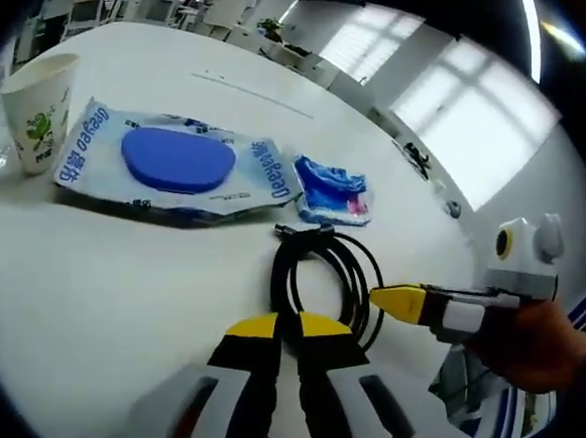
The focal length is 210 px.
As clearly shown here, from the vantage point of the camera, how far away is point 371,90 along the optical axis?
2734 mm

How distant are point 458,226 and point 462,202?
87.1 cm

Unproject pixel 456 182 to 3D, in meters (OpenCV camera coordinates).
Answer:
(1.806, -0.403, 1.830)

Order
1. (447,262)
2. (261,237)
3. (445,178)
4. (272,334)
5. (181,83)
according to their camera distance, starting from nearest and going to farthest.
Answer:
(272,334), (261,237), (181,83), (447,262), (445,178)

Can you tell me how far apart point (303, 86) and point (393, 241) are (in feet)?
2.214

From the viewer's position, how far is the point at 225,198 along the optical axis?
165 mm

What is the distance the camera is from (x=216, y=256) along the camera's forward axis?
0.143 m

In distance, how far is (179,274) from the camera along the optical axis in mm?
119

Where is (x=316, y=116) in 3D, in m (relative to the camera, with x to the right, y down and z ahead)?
(0.060, -0.263, 0.501)

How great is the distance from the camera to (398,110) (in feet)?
7.845

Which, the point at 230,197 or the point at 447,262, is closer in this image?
the point at 230,197

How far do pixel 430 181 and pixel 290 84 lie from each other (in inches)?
55.05

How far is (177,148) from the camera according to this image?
16.1cm

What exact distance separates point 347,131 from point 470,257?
109.7 centimetres

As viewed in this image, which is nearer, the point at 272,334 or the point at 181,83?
the point at 272,334

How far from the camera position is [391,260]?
0.285 m

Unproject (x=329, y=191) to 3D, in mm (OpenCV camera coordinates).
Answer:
(45, -34, 262)

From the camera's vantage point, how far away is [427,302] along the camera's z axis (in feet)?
0.423

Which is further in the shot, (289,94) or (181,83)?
(289,94)

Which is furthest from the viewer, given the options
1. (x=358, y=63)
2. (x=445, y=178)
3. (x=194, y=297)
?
(x=358, y=63)

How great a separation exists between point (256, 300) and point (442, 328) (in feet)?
0.466

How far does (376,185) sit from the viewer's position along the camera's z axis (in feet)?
1.426

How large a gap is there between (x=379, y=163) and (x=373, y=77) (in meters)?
3.144
